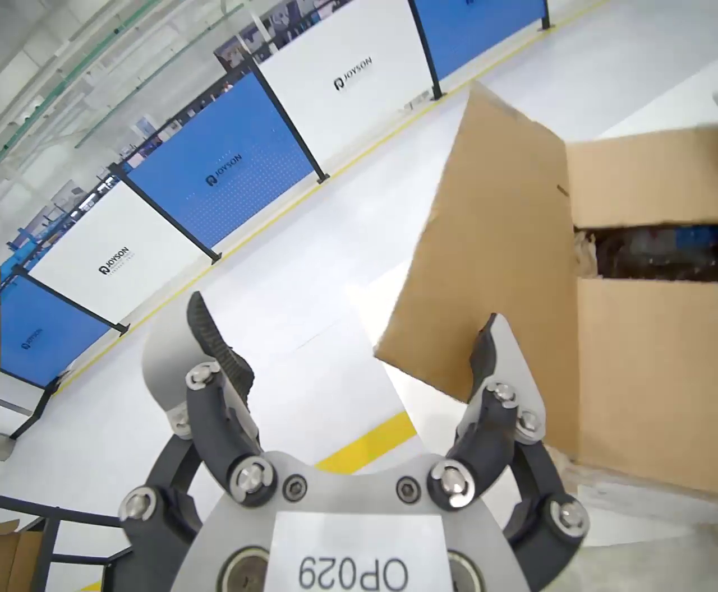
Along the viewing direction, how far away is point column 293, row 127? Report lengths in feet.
Maybe 7.6 ft.
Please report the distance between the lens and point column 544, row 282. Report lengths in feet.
Depth: 0.6 ft.
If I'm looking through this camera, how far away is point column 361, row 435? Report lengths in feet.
Around 3.5 ft.
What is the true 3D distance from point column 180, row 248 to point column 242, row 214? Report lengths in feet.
I'd say 2.2 ft.
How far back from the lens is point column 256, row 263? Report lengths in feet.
Around 7.5 ft.
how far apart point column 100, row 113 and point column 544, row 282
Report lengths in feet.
Best guess: 23.4 ft.
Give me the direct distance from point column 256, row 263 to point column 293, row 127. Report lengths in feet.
approx 4.1 ft
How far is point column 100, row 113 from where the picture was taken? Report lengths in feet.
14.7 ft or so.
